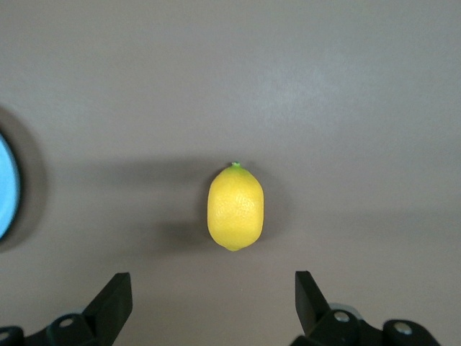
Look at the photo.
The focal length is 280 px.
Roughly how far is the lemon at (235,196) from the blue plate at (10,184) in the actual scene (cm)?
Looks like 26.2 cm.
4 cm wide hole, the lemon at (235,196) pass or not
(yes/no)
No
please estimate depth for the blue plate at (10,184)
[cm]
Approximately 31.6 cm.
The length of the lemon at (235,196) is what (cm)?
Somewhere around 9.2 cm.
